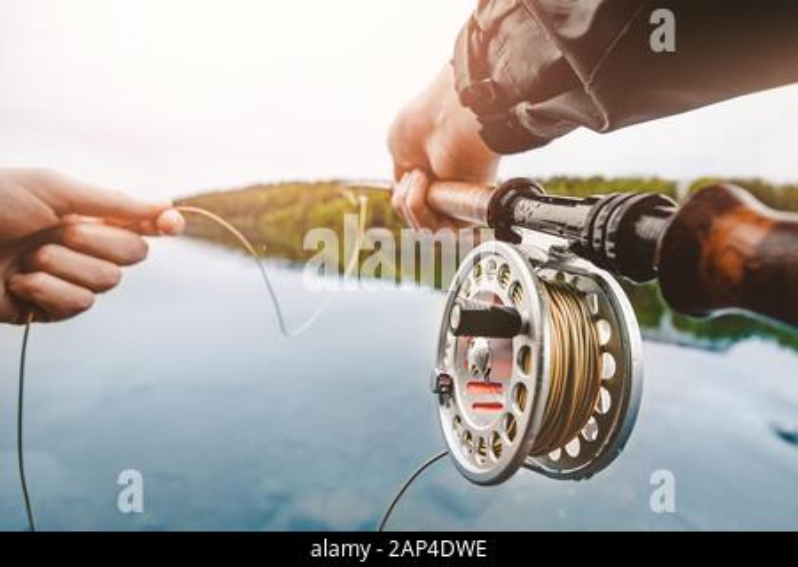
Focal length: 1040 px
**What distance is the reel spool @ (536,364) from the camera at (millimeters)?**
366 mm

**Taking depth into account, what's the distance between the reel spool @ (536,364) and the surface at (68,211) (millimeters)?**
274 mm

**The surface at (715,233) or the surface at (68,211), which one's closer?**
the surface at (715,233)

**Range to the surface at (82,199) (millimeters)?**
517 mm

